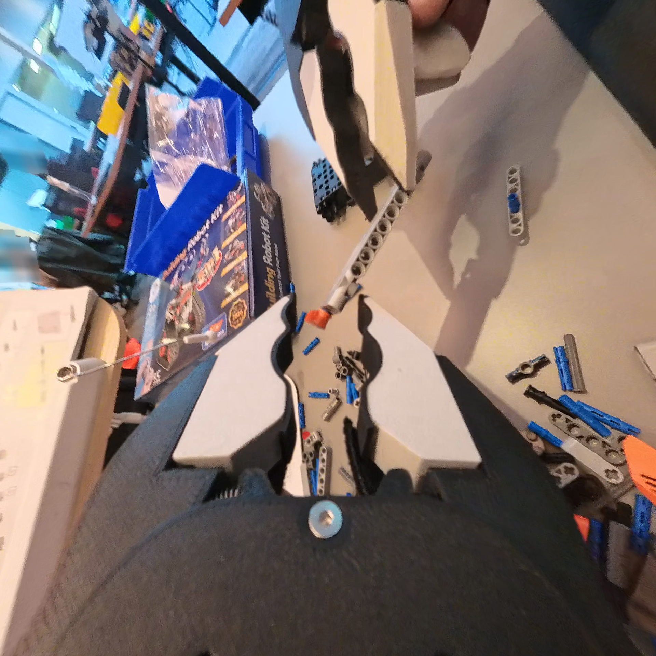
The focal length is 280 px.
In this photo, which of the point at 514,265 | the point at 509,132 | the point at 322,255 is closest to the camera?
the point at 514,265

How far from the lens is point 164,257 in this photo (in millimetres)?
482

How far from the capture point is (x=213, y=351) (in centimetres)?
31.5

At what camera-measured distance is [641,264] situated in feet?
0.473

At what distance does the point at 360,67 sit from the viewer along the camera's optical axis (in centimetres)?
11.7

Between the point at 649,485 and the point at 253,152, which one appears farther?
the point at 253,152

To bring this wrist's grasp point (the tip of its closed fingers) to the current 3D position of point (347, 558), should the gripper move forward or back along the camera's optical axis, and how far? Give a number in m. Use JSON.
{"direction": "back", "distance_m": 0.107}

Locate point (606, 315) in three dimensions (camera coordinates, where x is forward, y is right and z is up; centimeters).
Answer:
(14.8, 15.0, 0.7)

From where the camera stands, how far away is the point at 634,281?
0.474 feet

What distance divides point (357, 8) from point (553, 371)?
198mm

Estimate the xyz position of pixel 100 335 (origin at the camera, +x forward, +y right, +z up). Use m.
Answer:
(0.208, -0.172, -0.006)

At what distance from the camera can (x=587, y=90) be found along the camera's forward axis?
17.8 cm

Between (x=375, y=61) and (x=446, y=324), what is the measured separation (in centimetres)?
15.5

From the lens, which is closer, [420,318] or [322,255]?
[420,318]

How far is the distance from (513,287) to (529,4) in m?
0.236

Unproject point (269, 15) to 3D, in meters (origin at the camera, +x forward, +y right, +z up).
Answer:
(1.433, -0.305, 1.629)

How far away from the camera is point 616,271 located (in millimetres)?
150

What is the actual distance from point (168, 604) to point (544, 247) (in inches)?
8.98

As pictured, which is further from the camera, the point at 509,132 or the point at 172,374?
the point at 172,374

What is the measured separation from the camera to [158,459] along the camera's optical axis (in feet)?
0.206

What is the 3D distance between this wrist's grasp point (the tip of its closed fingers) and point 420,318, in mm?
98

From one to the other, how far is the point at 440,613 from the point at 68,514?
21.4 cm

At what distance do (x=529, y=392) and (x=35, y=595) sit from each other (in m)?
0.280

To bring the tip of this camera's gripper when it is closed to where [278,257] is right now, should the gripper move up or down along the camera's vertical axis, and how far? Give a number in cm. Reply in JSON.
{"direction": "up", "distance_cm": 7.0}

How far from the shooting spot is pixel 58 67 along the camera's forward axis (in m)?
4.149

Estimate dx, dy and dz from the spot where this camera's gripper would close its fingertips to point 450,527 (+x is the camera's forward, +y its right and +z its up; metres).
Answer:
(-0.104, 0.021, -0.050)

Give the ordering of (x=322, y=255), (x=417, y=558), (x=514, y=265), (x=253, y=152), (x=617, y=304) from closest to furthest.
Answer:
1. (x=417, y=558)
2. (x=617, y=304)
3. (x=514, y=265)
4. (x=322, y=255)
5. (x=253, y=152)
